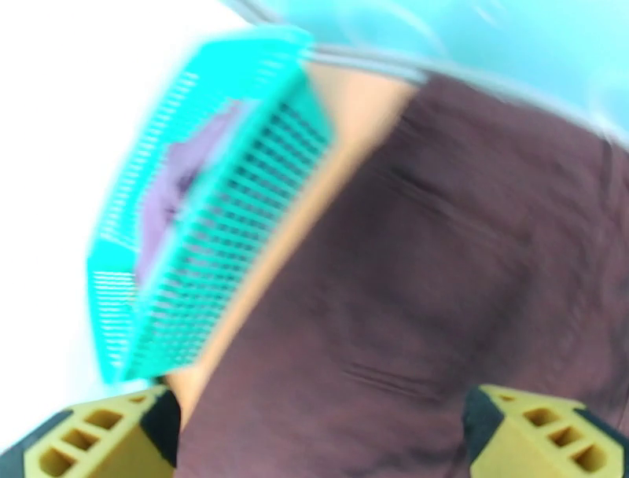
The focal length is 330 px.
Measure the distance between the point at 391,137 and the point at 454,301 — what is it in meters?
0.139

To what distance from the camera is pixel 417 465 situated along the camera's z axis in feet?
0.549

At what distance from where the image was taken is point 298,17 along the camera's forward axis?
38.2cm

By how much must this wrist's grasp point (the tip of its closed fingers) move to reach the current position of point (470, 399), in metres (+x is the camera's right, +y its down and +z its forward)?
(0.045, 0.000, 0.000)

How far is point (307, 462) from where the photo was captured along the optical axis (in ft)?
0.697

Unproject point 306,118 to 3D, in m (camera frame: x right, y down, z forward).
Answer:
(-0.013, -0.093, 0.225)

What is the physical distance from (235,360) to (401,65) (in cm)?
36.0

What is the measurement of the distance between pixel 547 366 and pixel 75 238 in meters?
0.601

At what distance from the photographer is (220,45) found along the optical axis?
11.94 inches

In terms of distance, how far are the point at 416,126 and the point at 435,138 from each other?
0.070 ft

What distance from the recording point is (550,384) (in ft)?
0.455

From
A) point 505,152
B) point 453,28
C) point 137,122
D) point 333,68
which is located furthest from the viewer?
point 137,122

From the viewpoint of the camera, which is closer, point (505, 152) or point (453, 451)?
point (453, 451)

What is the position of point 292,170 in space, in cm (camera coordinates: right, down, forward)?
(-2.4, -6.0, 24.9)

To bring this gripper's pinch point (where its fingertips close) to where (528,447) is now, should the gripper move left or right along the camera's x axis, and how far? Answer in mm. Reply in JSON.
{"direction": "right", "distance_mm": 46}

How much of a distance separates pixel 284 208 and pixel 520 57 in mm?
248

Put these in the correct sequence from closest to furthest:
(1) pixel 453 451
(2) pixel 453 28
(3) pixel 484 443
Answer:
(3) pixel 484 443 → (1) pixel 453 451 → (2) pixel 453 28

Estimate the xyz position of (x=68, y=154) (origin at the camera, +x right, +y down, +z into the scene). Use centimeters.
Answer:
(-37.3, -13.7, 35.1)

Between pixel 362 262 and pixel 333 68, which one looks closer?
pixel 362 262

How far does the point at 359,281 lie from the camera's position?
0.234m

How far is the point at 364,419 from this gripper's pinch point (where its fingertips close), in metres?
0.130

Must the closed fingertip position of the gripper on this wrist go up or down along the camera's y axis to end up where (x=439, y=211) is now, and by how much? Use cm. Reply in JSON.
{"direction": "up", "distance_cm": 7.4}

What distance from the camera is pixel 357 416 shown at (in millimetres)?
203

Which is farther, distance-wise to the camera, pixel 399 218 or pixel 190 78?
pixel 190 78

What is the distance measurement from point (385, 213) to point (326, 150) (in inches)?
3.05

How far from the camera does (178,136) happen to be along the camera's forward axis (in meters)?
0.374

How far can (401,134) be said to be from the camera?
24.7cm
